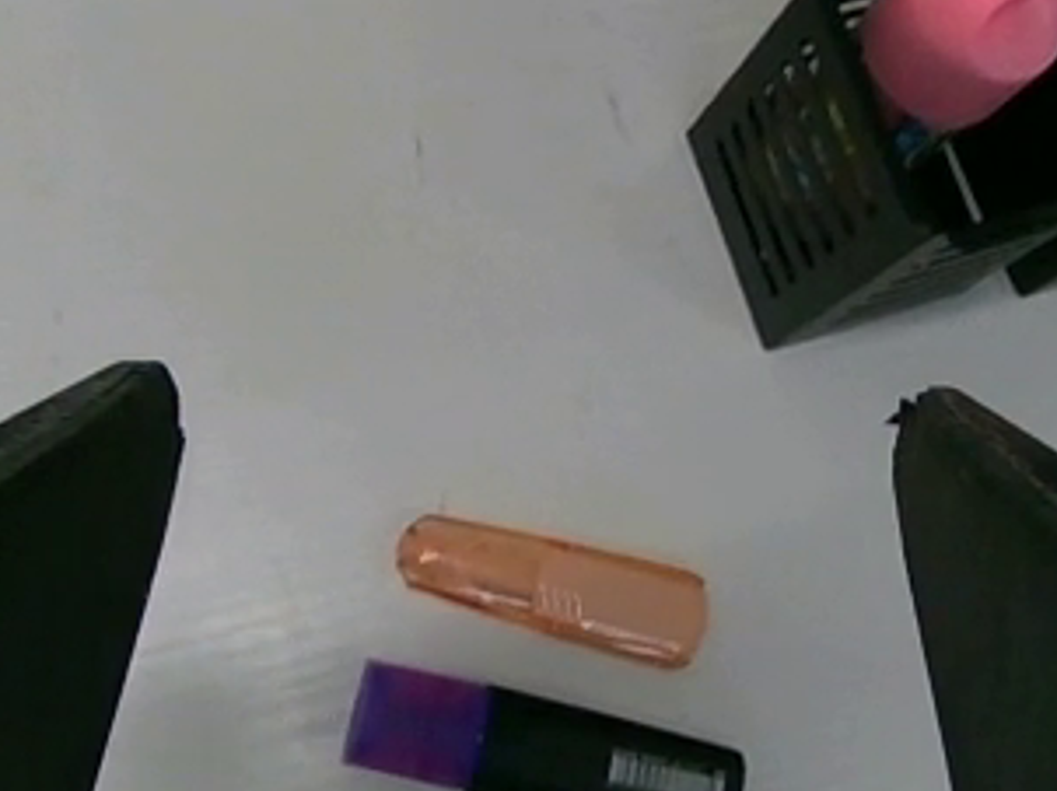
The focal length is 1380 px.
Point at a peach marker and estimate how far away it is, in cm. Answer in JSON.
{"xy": [628, 607], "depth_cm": 36.9}
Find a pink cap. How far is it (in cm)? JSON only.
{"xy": [971, 22], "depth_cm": 31.6}
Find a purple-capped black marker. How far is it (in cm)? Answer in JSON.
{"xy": [456, 733], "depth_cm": 34.3}
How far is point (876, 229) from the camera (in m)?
0.340
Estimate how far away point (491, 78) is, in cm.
42.4
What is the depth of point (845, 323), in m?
0.419
